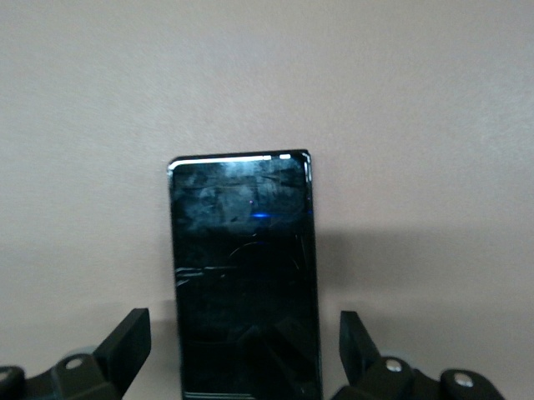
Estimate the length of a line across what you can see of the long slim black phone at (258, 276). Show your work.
Actual size ≈ 7.0 cm
Endpoints: (176, 281), (316, 274)
Apparent size = √((316 - 176)² + (281 - 274)²) = 140 px
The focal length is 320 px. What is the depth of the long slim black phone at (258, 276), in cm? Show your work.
Distance = focal length × actual size / apparent size = 320 × 7.0 / 140 = 16.0 cm
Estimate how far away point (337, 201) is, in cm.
17.0
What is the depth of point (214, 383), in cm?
16.1
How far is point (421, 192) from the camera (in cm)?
17.1
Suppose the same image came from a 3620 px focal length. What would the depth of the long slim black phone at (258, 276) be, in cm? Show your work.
Distance = focal length × actual size / apparent size = 3620 × 7.0 / 140 = 181.0 cm
